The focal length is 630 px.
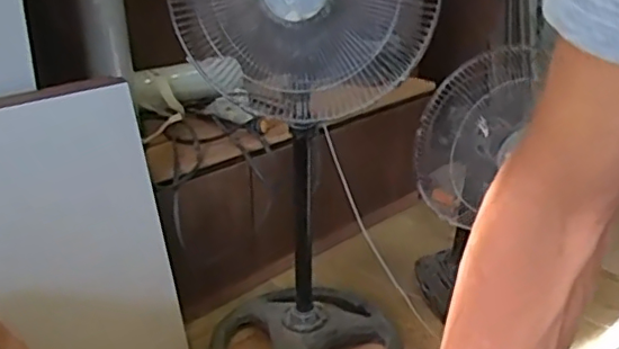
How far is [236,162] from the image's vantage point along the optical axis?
4.731ft

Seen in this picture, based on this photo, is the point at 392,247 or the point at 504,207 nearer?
the point at 504,207

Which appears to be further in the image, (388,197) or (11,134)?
(388,197)

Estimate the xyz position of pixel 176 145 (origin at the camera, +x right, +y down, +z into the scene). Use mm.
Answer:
(-307, -65, 1449)

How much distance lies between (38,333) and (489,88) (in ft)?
3.388

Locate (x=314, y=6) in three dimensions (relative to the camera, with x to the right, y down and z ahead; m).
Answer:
(0.007, -0.244, 0.930)

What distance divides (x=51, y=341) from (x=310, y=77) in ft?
2.265

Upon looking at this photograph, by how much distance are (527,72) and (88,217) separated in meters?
0.914

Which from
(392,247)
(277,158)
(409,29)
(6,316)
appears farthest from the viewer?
(392,247)

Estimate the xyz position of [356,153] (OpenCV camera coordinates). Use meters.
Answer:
(0.143, -0.062, 1.928)

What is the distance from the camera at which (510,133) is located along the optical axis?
1.330 metres

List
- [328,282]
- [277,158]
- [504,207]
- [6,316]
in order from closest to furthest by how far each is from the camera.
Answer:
1. [504,207]
2. [6,316]
3. [277,158]
4. [328,282]

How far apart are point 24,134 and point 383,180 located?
4.016 ft

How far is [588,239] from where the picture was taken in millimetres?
336

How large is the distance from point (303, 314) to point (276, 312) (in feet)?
0.310

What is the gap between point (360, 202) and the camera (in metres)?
1.979

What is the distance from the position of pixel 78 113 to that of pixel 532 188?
92.4 centimetres

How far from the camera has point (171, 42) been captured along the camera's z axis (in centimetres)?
161.9

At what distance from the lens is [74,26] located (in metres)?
1.353

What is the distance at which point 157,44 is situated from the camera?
62.54 inches

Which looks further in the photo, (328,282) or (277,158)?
(328,282)

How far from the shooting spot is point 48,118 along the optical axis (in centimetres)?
105.8

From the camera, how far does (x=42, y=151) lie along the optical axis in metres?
1.068
